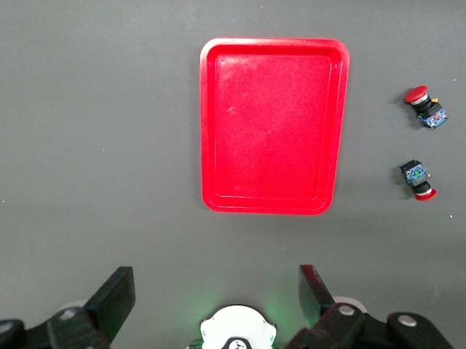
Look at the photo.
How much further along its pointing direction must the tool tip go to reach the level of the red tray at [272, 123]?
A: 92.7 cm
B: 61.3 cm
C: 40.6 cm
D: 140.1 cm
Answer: C
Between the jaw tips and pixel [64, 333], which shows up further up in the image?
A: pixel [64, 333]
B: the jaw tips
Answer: B
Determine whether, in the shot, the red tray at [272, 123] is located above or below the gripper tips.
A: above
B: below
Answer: A
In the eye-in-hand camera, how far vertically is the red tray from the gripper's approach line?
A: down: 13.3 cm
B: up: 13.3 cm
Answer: B
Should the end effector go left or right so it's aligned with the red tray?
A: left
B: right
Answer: B
